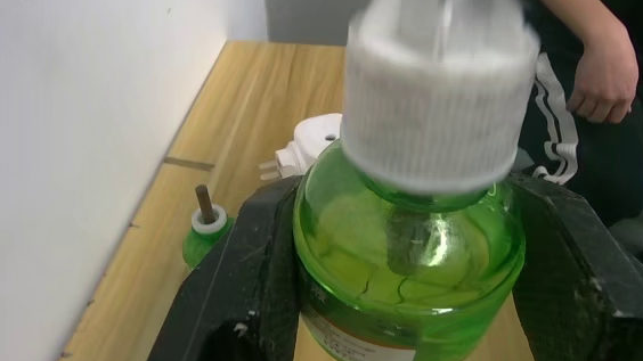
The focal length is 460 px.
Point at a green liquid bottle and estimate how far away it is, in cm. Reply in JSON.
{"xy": [408, 276], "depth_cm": 6.7}
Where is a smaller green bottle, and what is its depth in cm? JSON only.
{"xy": [211, 222], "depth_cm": 26.7}
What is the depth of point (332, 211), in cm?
7.1
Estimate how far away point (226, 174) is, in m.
0.39
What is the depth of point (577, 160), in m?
0.70
